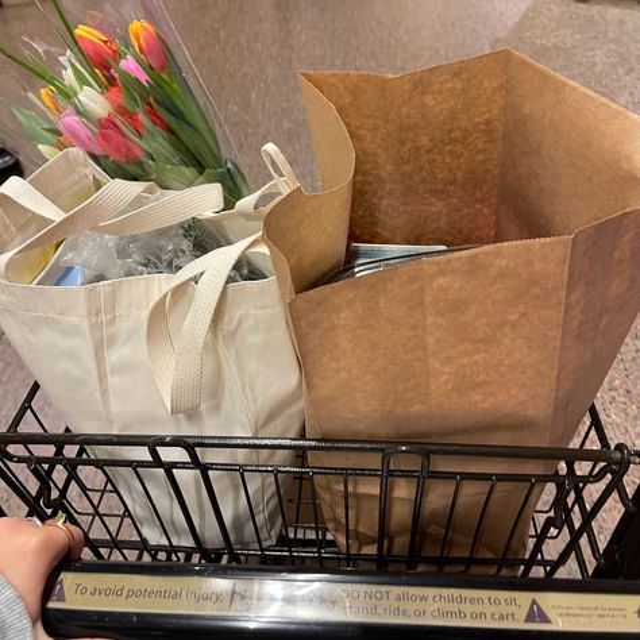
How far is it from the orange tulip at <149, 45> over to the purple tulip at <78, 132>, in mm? 114mm
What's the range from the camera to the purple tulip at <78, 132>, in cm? 103.7cm
